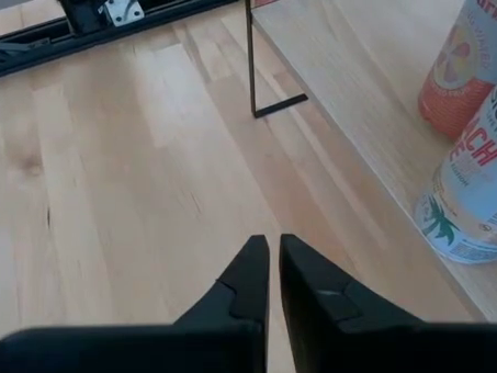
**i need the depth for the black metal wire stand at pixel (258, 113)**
about 0.471 meters

